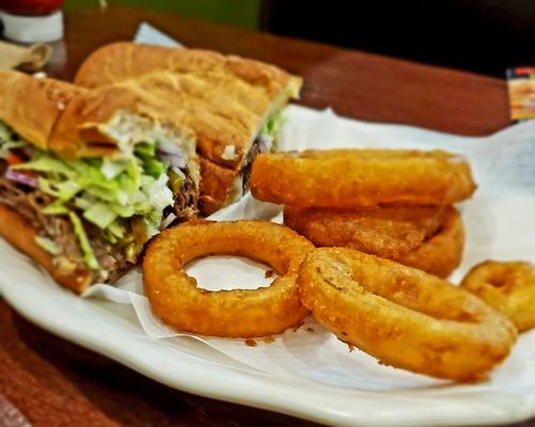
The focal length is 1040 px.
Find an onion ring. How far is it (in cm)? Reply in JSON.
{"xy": [360, 177], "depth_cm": 40.9}
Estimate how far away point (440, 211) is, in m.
0.437
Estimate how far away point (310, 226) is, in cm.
42.1
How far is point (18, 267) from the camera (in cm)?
37.5
